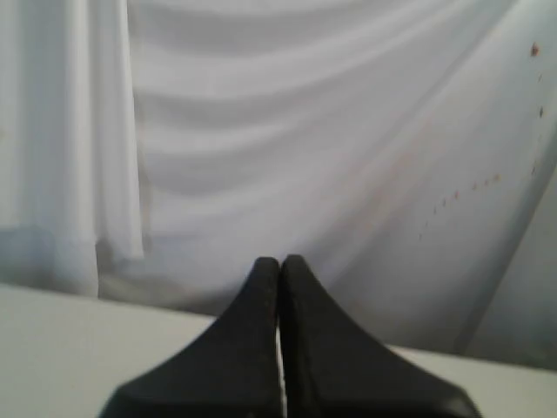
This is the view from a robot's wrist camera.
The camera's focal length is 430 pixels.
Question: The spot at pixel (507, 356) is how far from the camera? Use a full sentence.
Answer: The spot at pixel (507, 356) is at a depth of 90.7 cm.

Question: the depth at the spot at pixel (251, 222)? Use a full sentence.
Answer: Relative to the camera, the spot at pixel (251, 222) sits at a depth of 86.4 cm.

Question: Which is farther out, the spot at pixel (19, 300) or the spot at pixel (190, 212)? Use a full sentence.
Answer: Between the spot at pixel (190, 212) and the spot at pixel (19, 300), the one that lies farther from the camera is the spot at pixel (190, 212).

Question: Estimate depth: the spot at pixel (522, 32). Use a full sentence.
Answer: The camera sees the spot at pixel (522, 32) at a depth of 76.2 cm.

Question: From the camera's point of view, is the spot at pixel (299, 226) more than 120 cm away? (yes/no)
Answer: no

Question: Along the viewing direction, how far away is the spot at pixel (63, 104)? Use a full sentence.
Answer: The spot at pixel (63, 104) sits 72.3 cm from the camera.

